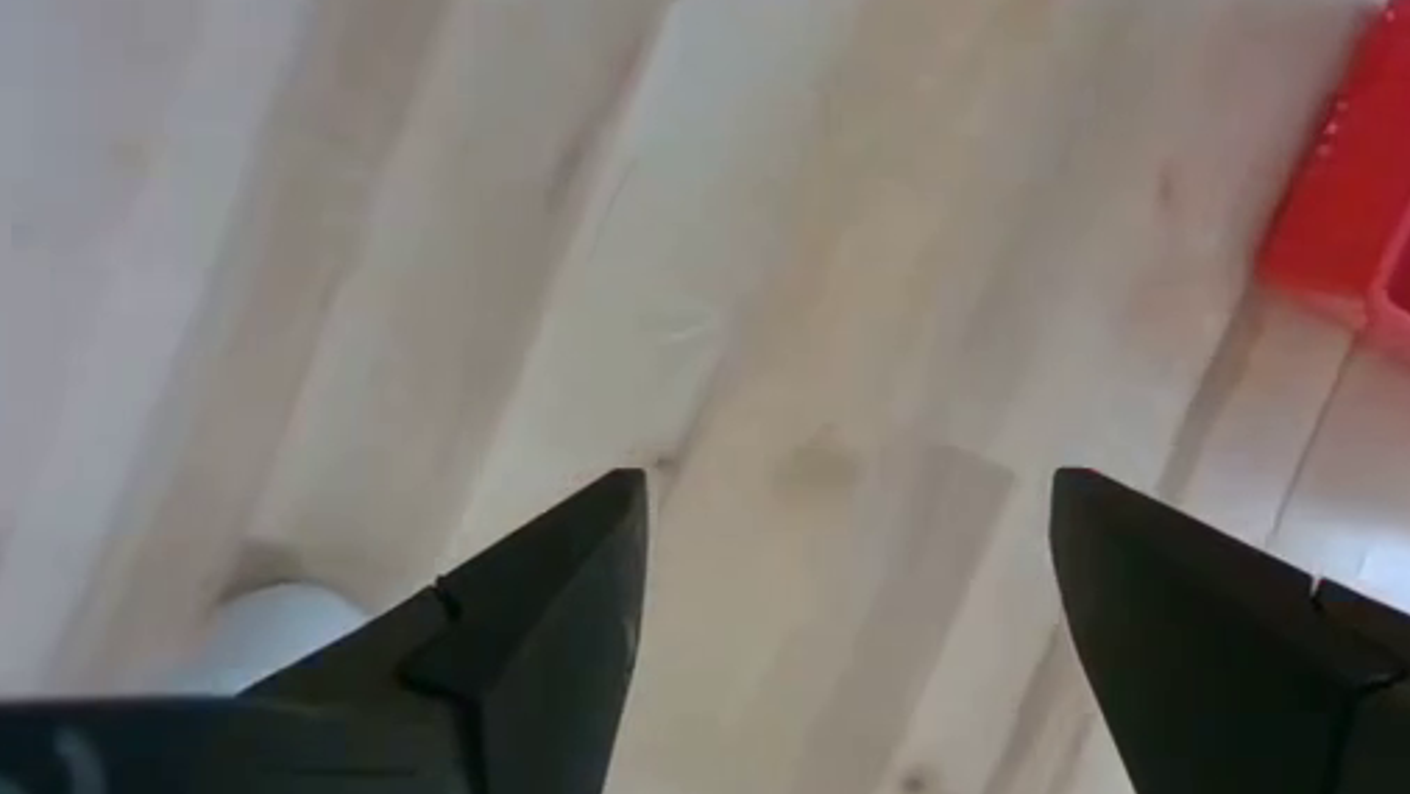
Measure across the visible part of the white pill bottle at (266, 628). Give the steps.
Physical size ≈ 4.2 cm
Edges: (169, 680), (336, 592)
Size in pixels = √((336 - 169)² + (680 - 592)²) = 189 px
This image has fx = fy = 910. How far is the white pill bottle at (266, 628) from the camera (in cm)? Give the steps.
Depth = focal length × physical size / size in pixels = 910 × 4.2 / 189 = 20.2 cm
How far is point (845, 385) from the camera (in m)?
0.238
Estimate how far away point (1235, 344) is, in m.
0.263
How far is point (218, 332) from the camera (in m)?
0.203
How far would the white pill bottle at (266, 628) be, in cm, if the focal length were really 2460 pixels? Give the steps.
Depth = focal length × physical size / size in pixels = 2460 × 4.2 / 189 = 54.7 cm
